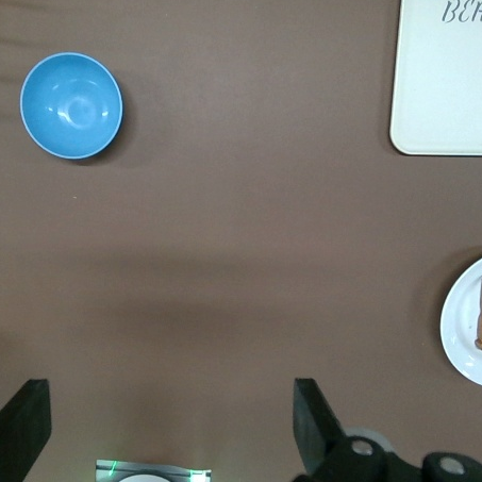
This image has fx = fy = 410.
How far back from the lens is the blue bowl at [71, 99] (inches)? 22.5 inches
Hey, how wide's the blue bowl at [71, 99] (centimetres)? 13.1 centimetres
